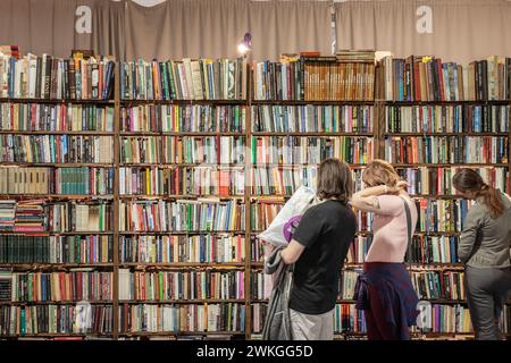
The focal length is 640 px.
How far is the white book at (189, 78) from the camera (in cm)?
534.4
